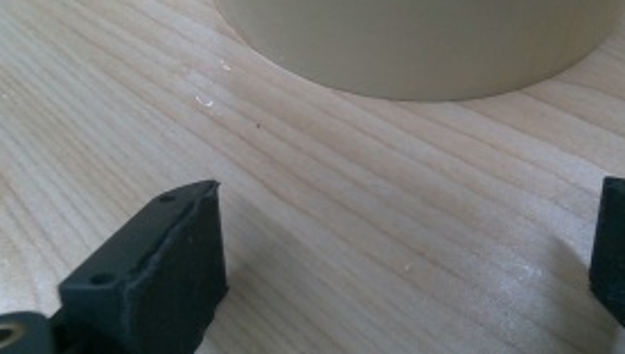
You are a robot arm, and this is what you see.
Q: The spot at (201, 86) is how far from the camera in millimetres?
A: 131
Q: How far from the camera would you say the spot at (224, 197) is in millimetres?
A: 115
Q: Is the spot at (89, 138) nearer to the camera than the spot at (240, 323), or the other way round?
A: spot at (240, 323)
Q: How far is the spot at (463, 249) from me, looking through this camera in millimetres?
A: 103
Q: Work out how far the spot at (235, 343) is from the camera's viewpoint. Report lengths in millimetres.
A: 98
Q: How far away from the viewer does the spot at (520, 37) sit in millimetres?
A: 103
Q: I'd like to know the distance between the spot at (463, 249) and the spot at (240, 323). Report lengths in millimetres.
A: 49
